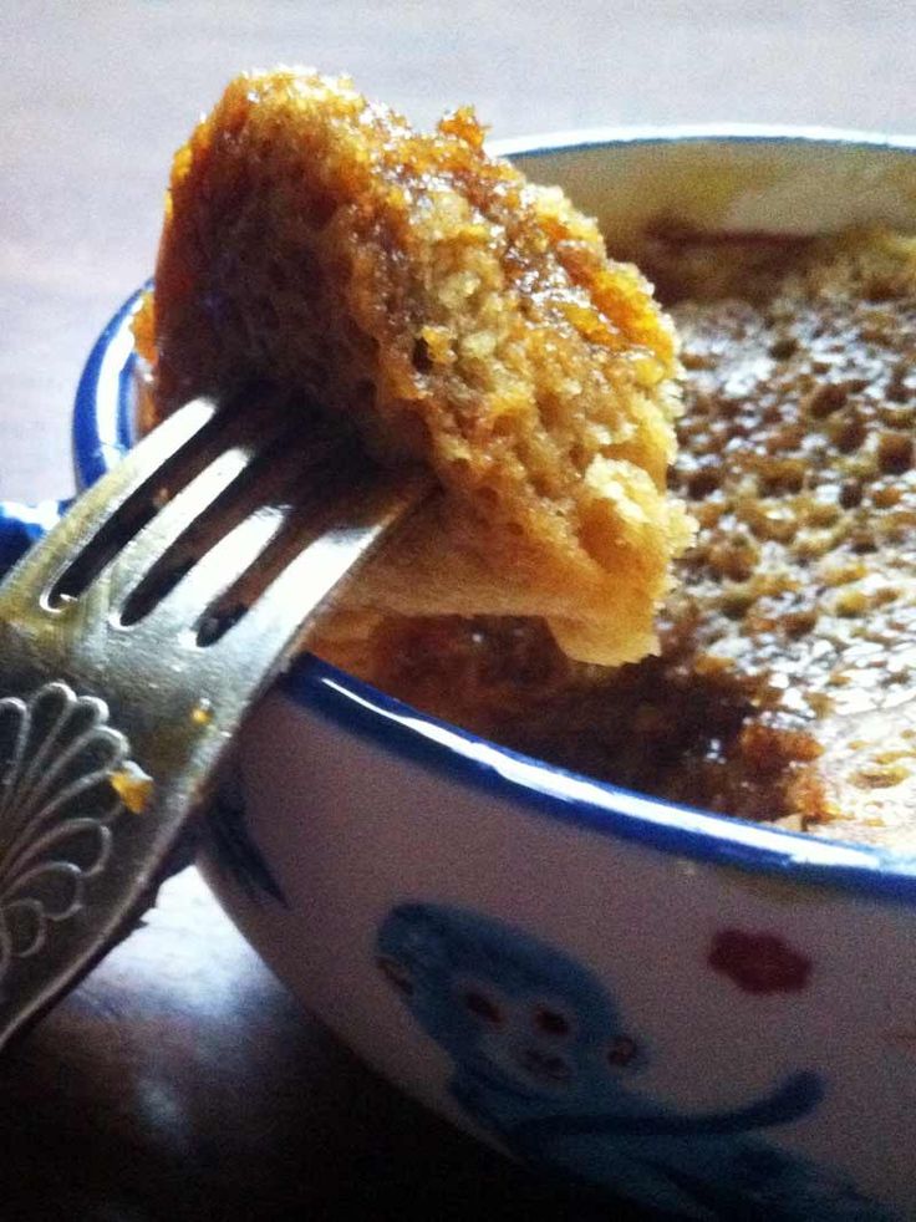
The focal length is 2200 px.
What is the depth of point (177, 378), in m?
0.191
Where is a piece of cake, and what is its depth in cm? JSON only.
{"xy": [431, 349], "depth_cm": 17.6}
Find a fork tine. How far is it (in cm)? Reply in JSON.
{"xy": [320, 569], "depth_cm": 16.9}
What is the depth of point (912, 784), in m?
0.206
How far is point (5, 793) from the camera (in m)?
0.165
